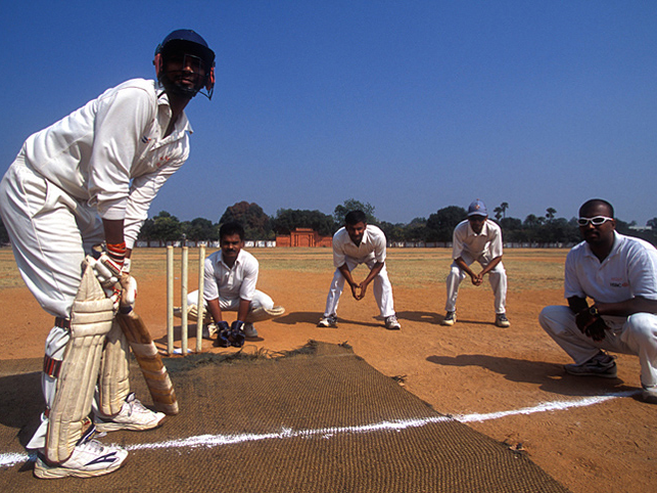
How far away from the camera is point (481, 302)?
8.50m

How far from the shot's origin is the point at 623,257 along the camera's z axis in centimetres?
347

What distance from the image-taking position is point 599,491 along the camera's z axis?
2.02 m

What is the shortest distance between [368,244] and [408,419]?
141 inches

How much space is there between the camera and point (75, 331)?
212 centimetres

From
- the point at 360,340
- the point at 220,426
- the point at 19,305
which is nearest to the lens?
the point at 220,426

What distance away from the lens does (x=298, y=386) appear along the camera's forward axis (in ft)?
11.0

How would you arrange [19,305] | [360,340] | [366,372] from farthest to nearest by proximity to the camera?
[19,305]
[360,340]
[366,372]

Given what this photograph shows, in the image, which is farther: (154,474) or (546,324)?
(546,324)

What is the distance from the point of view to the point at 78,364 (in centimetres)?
214

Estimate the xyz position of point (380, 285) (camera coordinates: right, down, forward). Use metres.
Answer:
(0.74, 0.56, 6.09)

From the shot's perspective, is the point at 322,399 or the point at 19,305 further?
the point at 19,305

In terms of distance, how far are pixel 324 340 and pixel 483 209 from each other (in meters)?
3.25

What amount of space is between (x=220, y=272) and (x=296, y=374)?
228 centimetres

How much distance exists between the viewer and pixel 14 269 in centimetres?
1527

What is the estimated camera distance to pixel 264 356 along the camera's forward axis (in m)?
4.21

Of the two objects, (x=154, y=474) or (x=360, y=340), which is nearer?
(x=154, y=474)

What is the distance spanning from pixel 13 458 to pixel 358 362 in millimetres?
2613

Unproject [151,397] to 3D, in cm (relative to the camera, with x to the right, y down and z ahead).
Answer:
(-117, 100, 286)

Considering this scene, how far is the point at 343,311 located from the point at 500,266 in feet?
8.63

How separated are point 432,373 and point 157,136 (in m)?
2.99

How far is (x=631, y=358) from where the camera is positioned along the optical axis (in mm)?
4480

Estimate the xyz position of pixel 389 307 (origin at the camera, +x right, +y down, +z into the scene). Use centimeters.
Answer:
(86, 85, 600)
